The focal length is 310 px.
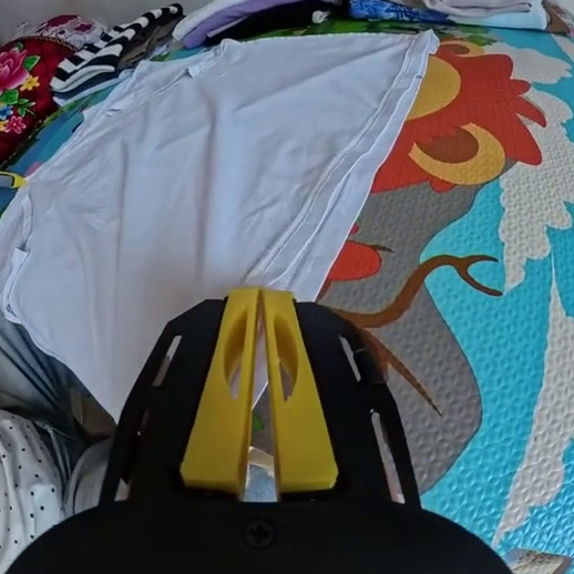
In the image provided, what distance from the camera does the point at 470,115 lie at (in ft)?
0.988

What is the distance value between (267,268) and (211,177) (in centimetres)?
16.2

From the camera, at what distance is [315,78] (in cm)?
42.0

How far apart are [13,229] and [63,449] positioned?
49.3cm

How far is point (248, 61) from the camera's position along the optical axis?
53.1cm

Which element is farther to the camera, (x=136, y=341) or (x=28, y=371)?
(x=28, y=371)

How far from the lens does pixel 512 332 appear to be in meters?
0.191

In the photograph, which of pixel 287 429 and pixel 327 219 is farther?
pixel 327 219

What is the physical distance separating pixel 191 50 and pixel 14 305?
0.812 metres

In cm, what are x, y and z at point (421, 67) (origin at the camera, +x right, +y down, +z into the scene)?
(20.3, -31.9, 37.2)

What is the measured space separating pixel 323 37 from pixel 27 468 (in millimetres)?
1006

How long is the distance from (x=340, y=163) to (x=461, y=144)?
0.434 ft

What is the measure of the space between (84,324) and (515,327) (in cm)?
41.9

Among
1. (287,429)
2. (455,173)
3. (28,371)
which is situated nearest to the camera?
(287,429)

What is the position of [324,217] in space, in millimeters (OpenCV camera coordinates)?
(35, -64, 284)

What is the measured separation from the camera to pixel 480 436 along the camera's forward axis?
168mm

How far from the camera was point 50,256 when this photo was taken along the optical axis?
398 millimetres

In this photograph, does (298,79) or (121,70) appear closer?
(298,79)

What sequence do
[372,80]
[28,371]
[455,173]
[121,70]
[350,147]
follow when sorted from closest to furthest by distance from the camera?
[455,173] < [350,147] < [372,80] < [28,371] < [121,70]

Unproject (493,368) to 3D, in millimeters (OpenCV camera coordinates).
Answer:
(142, 54, 185)

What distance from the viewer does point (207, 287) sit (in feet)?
0.927

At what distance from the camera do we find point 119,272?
333mm

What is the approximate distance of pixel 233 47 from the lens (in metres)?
0.593
